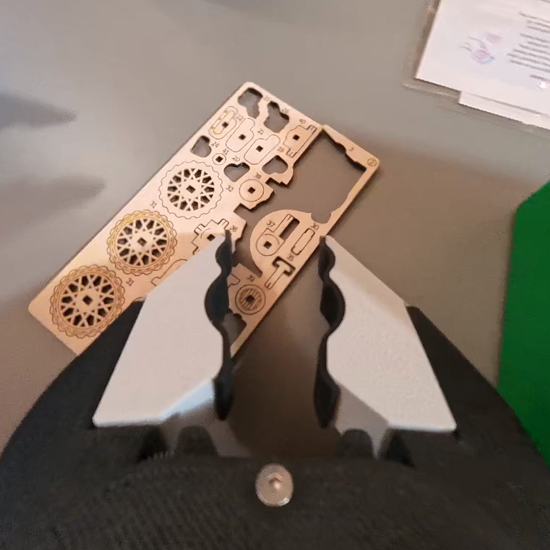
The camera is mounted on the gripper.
Give me the range from the camera to the grey table near (x=62, y=91). Answer in inches.
Answer:
7.2 inches
Give me the range from the camera to the thin wooden parts sheet near (x=218, y=209). Answer in inches.
Answer:
6.4 inches
Give me the range from the camera to point (x=237, y=312). Answer in inches.
Answer:
5.9 inches
Give me the range from the camera to point (x=40, y=519). Answer in inches.
Answer:
2.0 inches
